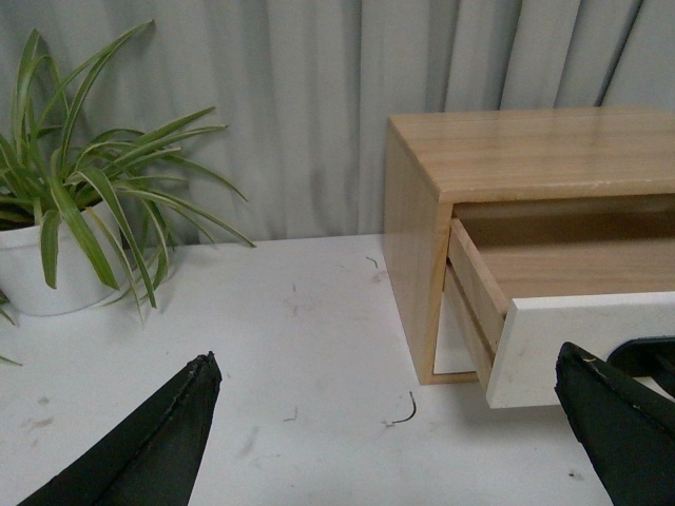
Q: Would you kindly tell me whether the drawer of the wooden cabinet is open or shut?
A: The drawer is open.
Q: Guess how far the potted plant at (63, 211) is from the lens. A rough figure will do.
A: It's roughly 18 inches from the lens.
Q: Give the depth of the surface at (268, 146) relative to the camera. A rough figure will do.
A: The surface at (268, 146) sits about 24 inches away.
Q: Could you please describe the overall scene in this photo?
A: A white surface with some scuffs and dark marks holds a green leafy plant in a white pot on the left and a light wooden cabinet with a white-fronted drawer on the right. Pale grey curtains hang behind them. Two dark gripper fingers reach in from the bottom of the view.
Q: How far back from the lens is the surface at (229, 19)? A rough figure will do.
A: The depth is 21 inches.
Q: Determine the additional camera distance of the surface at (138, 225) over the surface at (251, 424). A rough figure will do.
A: It's 9 inches deeper.
